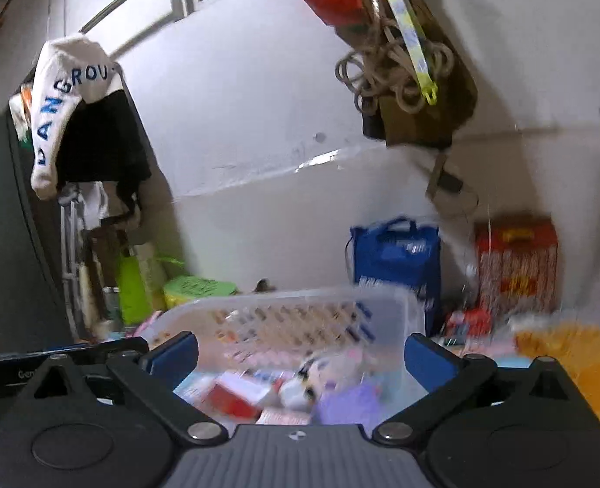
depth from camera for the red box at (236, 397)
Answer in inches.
Approximately 11.4 inches.

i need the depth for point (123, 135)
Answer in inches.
Approximately 40.6 inches.

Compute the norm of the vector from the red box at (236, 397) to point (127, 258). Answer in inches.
Approximately 38.6 inches.

